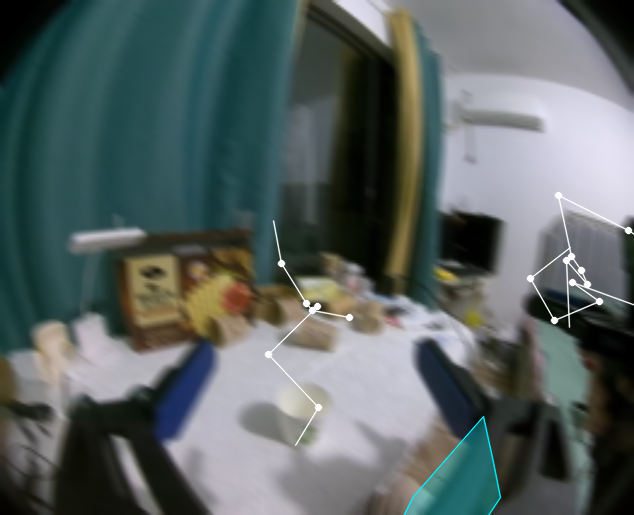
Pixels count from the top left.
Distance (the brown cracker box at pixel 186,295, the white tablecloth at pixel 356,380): 41.3 centimetres
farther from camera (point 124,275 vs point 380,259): point 380,259
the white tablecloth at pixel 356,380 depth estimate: 44.8 centimetres
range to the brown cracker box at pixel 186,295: 49.6 centimetres
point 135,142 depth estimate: 39.7 centimetres
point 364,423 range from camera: 33.6 centimetres
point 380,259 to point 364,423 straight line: 108.9 centimetres
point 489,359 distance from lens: 165.8 centimetres
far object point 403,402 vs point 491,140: point 491,140
